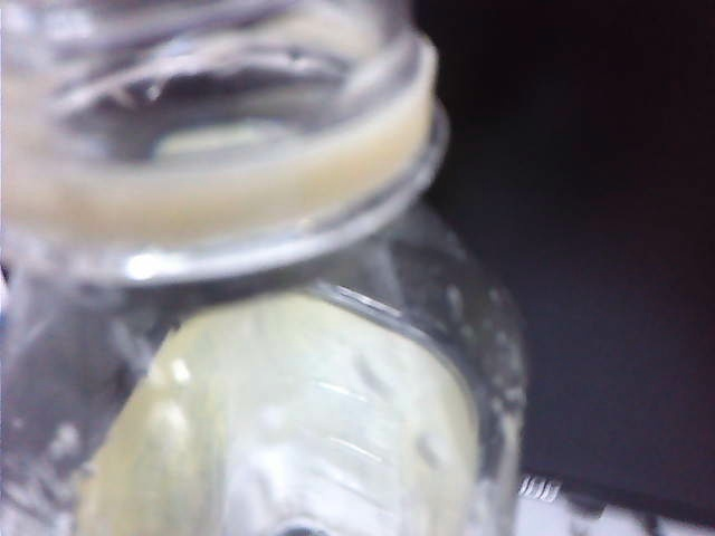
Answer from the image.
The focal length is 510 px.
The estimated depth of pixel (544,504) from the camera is 13.5 inches.
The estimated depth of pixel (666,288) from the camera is 6.7 inches.
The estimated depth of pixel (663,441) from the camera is 8.5 inches.
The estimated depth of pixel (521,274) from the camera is 7.2 inches.
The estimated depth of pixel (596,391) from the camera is 8.1 inches.
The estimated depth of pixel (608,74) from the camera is 5.4 inches.
